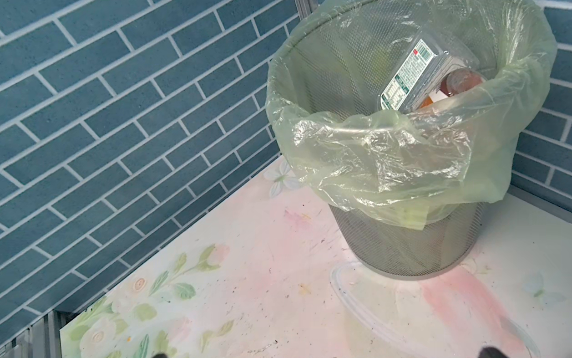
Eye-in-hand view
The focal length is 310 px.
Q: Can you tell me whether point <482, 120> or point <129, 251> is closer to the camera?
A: Point <482, 120>.
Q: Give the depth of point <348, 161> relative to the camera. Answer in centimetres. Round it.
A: Point <348, 161> sits about 22 cm away.
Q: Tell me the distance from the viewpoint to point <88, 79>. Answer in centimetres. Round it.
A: About 53 cm from the camera.
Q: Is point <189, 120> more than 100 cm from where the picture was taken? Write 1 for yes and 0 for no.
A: 0
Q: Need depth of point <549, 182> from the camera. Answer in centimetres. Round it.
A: Depth: 43 cm.
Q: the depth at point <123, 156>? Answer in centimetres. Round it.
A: Approximately 60 cm.
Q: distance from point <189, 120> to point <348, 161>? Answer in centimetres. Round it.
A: Around 49 cm.
